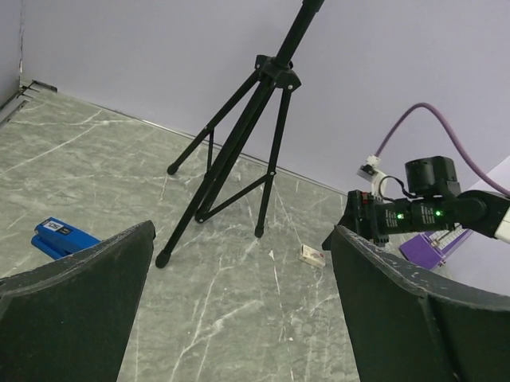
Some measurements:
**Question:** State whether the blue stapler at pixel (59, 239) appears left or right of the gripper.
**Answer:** Left.

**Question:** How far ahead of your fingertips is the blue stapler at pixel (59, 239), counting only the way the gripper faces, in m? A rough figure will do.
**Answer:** ~0.12 m.

